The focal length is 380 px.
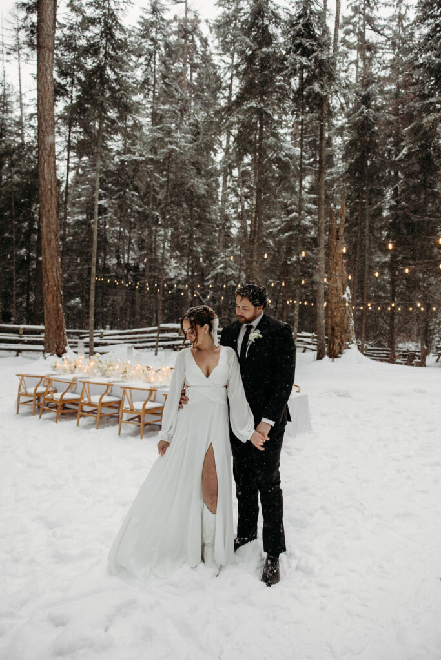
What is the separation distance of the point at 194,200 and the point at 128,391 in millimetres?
16778

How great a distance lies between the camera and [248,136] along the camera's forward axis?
16.4 metres

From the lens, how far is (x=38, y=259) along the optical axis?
19672mm

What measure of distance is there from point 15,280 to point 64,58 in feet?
35.8

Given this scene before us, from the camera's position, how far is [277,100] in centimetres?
1559

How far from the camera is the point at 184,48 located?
2334cm

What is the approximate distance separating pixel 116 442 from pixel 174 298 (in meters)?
19.9

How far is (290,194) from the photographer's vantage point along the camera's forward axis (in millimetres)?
18234

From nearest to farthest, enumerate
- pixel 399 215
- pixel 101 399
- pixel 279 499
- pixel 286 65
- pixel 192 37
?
pixel 279 499, pixel 101 399, pixel 286 65, pixel 399 215, pixel 192 37

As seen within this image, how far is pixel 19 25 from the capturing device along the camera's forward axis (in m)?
12.7

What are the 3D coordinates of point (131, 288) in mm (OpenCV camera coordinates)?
(-5693, -2661, 24031)

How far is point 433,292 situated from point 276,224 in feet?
28.8

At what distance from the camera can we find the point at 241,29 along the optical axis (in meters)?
15.2

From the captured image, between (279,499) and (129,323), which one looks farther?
(129,323)

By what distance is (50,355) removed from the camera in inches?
496

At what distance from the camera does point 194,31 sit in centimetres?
2339

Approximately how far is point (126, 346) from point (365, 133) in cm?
1597

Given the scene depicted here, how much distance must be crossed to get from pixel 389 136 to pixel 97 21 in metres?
14.0

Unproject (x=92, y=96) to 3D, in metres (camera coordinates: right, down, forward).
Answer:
(-5.01, -9.12, 14.66)

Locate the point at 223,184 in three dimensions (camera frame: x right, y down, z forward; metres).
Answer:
(0.17, -9.44, 24.28)

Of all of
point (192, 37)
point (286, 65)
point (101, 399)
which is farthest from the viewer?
point (192, 37)

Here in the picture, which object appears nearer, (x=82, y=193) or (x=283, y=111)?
(x=283, y=111)

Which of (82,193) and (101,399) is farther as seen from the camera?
(82,193)
